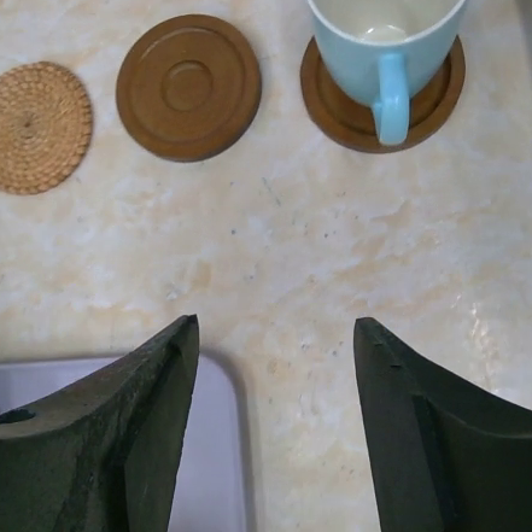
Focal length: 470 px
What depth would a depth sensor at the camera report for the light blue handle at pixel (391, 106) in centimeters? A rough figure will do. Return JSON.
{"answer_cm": 22}
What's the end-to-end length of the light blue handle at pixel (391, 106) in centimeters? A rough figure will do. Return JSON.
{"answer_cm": 4}
